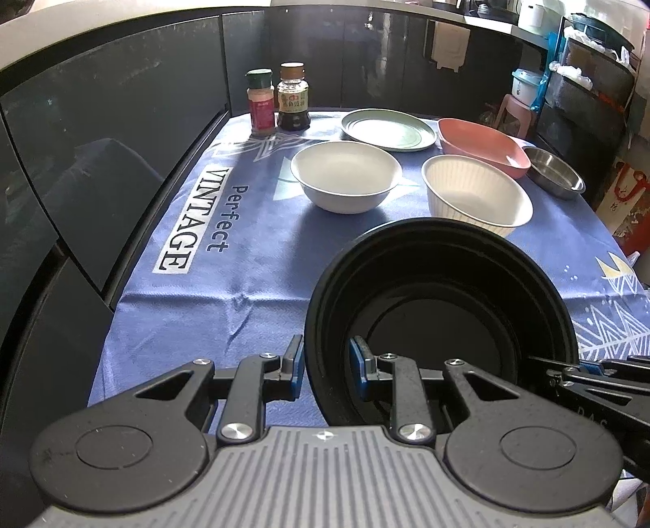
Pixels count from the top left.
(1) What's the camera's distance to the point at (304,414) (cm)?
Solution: Roughly 16.8 cm from the viewpoint.
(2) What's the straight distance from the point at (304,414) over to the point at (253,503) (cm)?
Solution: Somewhere around 13.7 cm.
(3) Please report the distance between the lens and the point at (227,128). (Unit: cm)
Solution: It's 43.5 cm away.
